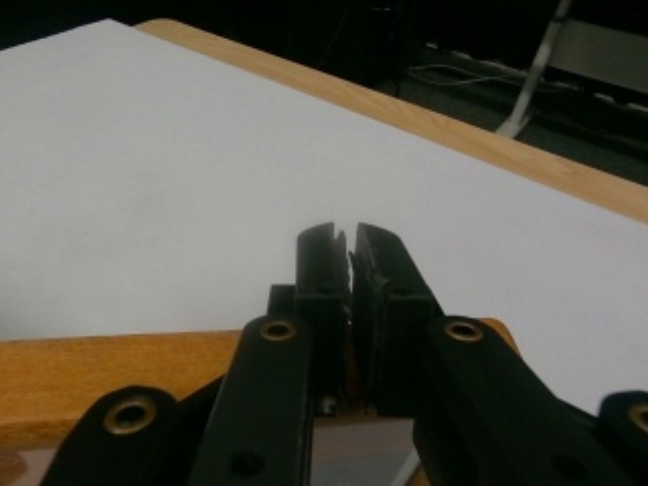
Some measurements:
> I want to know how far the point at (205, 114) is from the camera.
405mm
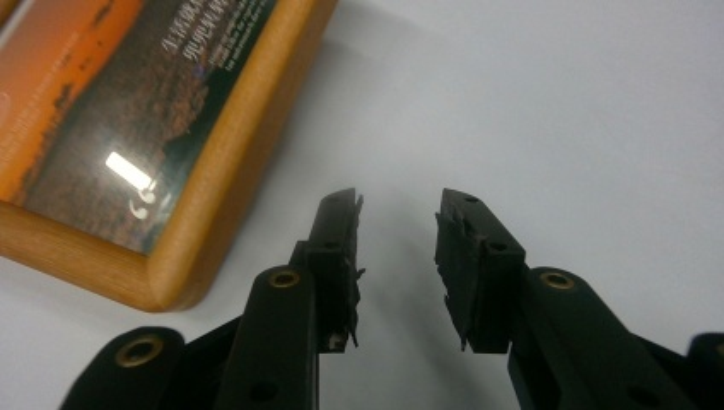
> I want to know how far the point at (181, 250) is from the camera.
111mm
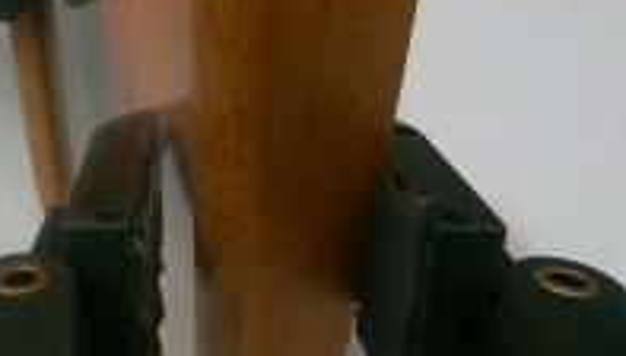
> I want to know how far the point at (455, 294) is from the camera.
78mm
